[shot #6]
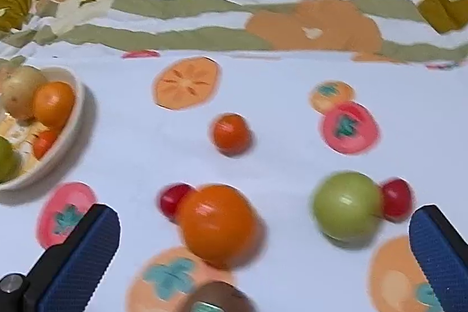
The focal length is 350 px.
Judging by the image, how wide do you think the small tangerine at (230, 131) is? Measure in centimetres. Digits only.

3.8

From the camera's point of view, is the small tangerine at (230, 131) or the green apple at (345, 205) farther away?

small tangerine

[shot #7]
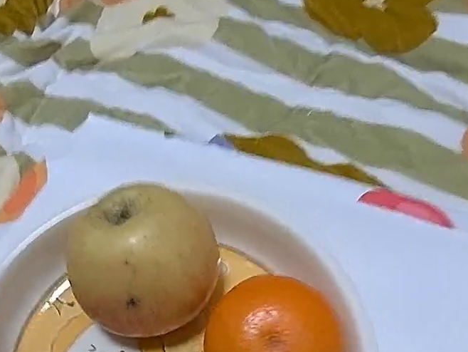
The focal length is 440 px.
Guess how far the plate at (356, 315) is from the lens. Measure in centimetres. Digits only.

18.6

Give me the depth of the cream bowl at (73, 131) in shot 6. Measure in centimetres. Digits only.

34.7

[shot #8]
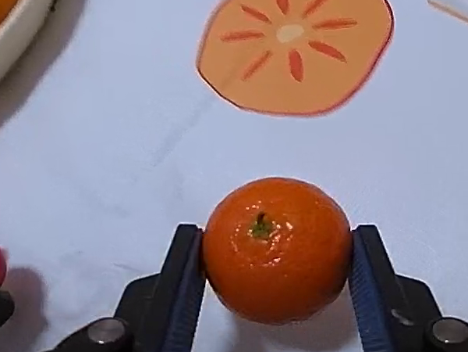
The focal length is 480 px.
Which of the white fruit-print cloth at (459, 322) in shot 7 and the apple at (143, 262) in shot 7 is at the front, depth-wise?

apple

